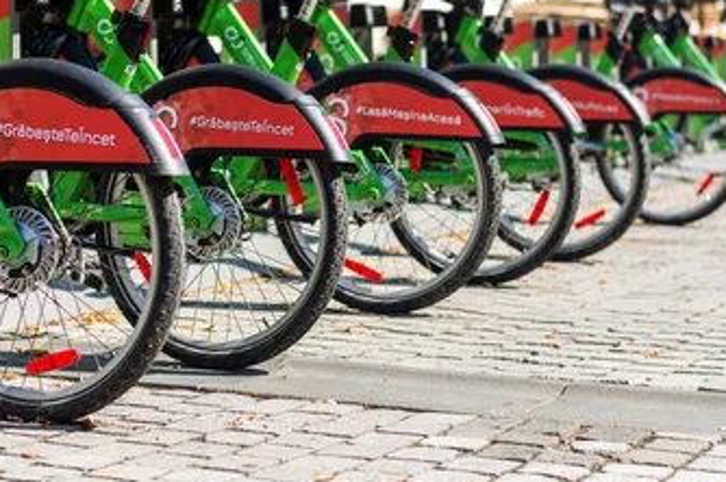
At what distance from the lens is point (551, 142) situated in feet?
30.1

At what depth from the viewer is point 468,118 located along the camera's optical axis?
8079 mm

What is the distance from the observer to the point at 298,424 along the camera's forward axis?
5888 mm

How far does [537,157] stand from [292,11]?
1.20 m

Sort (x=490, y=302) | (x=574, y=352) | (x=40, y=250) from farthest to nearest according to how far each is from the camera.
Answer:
(x=490, y=302) → (x=574, y=352) → (x=40, y=250)

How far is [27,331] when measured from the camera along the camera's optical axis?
6505mm

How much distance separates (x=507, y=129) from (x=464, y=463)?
3987 mm

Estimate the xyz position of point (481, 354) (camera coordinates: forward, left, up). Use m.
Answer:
(7.17, -0.38, -0.37)

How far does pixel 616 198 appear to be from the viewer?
11.1m

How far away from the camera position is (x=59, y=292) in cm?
654

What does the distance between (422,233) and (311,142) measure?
1787 millimetres

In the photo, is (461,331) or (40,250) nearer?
(40,250)

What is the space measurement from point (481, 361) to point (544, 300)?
173 centimetres

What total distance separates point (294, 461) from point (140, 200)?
0.92 metres

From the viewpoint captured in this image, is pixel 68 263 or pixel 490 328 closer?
pixel 68 263

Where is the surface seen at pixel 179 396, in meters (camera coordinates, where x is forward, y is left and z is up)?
(6.34, 0.53, -0.45)

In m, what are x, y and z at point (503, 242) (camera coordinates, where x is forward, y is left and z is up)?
(9.48, -0.60, 0.00)

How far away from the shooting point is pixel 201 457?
5409 mm

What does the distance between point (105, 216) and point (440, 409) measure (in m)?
1.07

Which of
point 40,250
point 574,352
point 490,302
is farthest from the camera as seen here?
point 490,302

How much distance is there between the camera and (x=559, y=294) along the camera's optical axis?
8.94 m

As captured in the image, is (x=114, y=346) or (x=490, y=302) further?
(x=490, y=302)

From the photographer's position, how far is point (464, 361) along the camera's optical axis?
703cm
